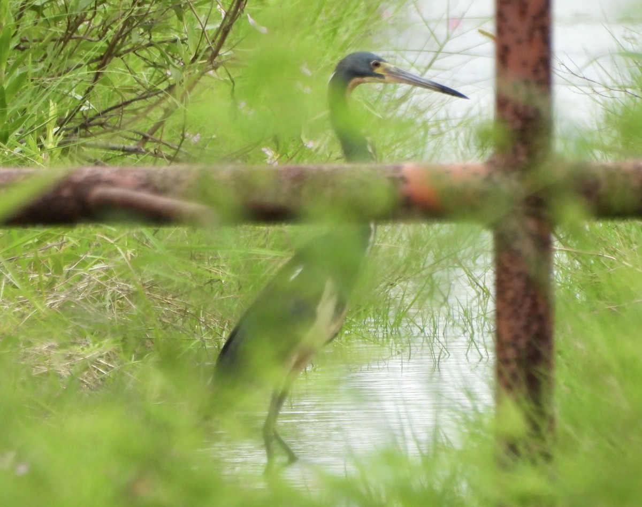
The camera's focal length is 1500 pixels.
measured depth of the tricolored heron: 1.6 meters
